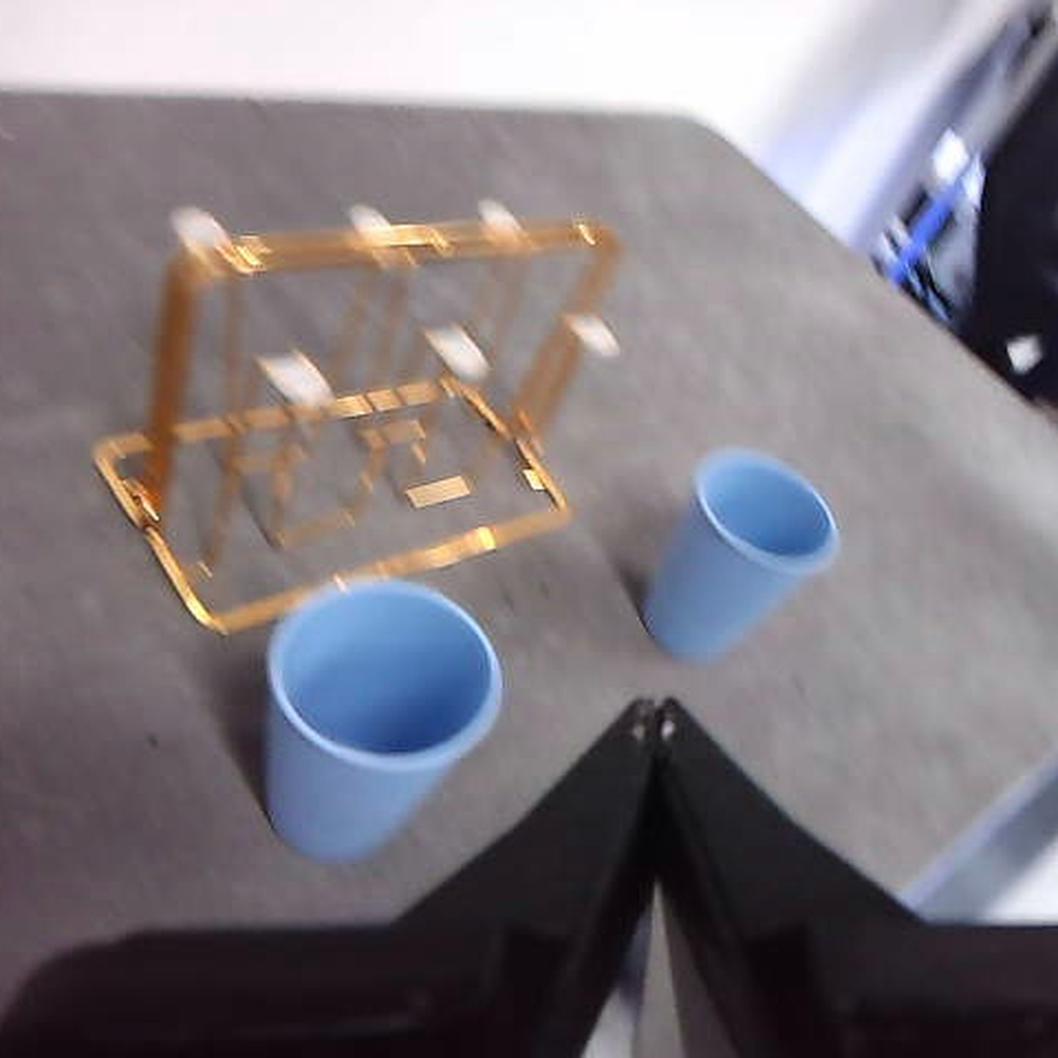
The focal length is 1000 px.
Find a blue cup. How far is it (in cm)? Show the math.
Position in the image: (384, 673)
Edges: (267, 803), (452, 604)
Apparent span = √((452 − 267)² + (803 − 604)²) = 272 px
Actual span ≈ 10.8 cm
Distance = focal length × actual span ÷ apparent span = 1000 × 10.8 ÷ 272 = 39.7 cm
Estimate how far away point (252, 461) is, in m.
0.548
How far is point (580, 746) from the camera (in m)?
0.515
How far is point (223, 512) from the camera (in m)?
0.501
